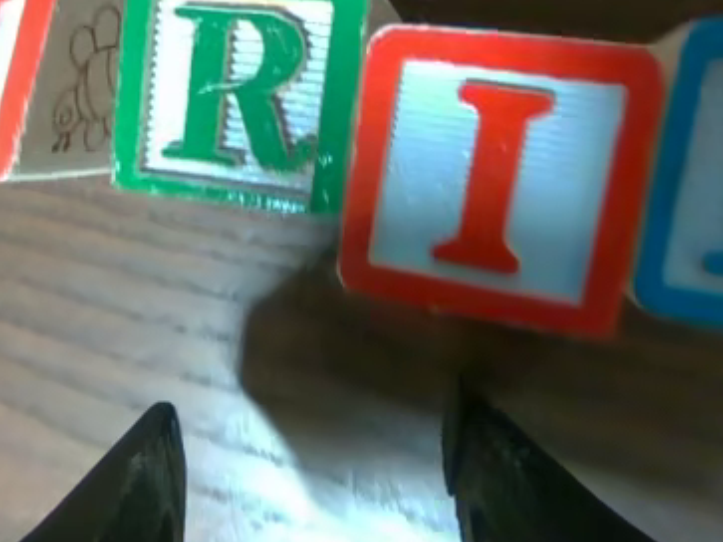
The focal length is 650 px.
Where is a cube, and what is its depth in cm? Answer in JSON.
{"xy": [508, 124], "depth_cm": 6.8}
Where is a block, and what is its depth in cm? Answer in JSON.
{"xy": [247, 34], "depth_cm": 7.5}
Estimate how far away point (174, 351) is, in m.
0.116
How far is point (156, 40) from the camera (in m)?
0.079
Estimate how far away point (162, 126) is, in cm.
8.0
